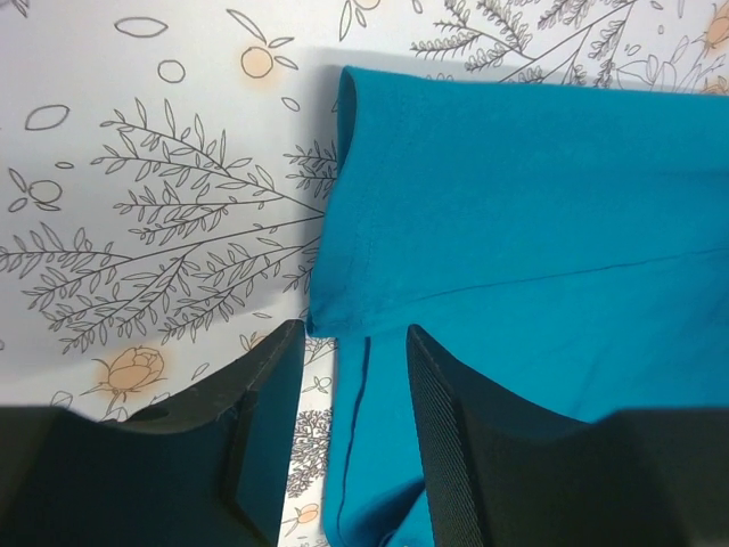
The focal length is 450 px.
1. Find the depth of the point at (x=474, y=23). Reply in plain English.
The point at (x=474, y=23) appears at a camera distance of 142 millimetres.
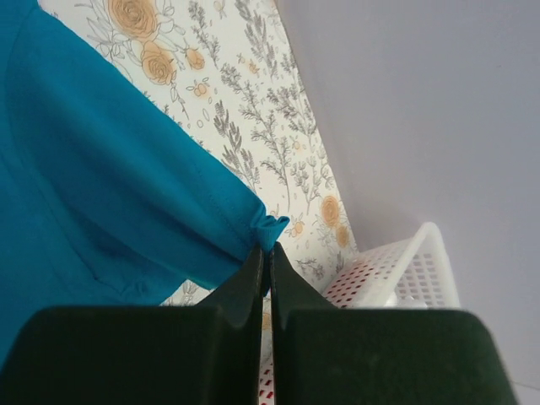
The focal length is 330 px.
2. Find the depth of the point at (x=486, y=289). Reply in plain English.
The point at (x=486, y=289) appears at a camera distance of 388 millimetres.
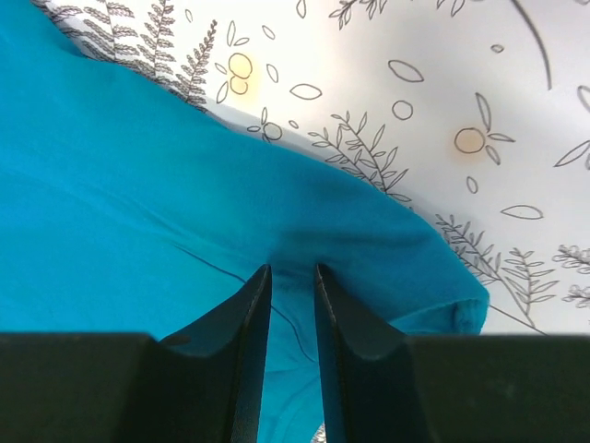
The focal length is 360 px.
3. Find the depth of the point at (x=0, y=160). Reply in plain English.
The point at (x=0, y=160) appears at a camera distance of 173 millimetres.
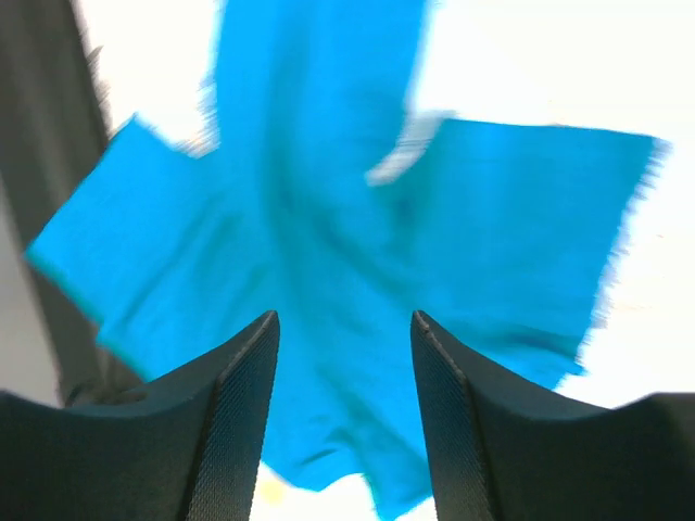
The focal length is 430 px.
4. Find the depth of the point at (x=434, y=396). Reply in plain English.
The point at (x=434, y=396) appears at a camera distance of 105 millimetres.
